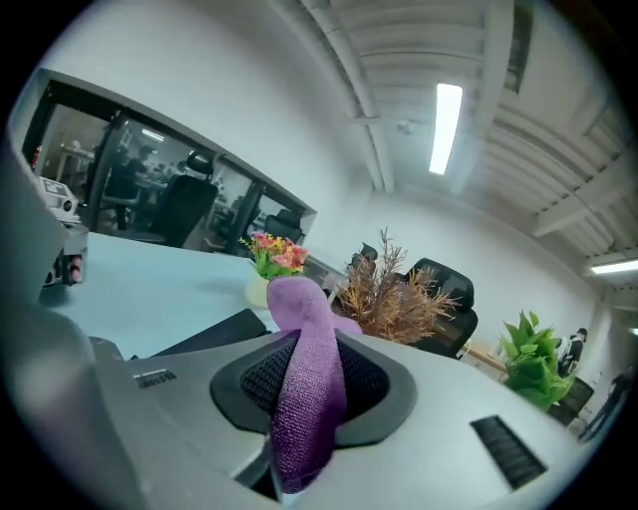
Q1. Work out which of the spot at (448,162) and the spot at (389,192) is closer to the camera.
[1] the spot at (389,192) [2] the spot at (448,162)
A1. [2]

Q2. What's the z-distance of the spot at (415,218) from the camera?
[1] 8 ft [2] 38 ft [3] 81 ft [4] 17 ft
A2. [1]

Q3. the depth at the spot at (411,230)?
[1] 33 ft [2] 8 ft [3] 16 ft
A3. [2]

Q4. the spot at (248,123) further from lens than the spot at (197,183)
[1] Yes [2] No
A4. [1]

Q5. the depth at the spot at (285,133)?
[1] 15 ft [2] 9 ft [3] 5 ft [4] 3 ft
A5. [3]

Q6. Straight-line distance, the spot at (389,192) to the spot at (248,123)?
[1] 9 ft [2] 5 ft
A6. [1]

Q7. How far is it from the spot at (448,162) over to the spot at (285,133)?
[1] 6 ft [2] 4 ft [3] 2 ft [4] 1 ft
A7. [1]

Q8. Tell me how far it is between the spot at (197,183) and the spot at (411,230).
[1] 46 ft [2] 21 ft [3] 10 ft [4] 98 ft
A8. [3]

